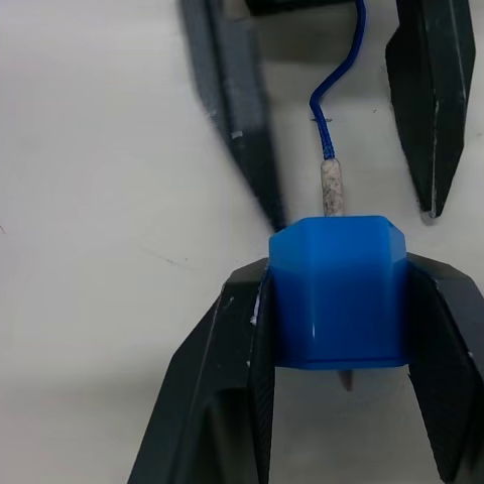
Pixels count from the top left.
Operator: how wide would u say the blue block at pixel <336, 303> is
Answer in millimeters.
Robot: Roughly 27 mm.
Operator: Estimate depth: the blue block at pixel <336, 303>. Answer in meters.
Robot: About 0.076 m from the camera.
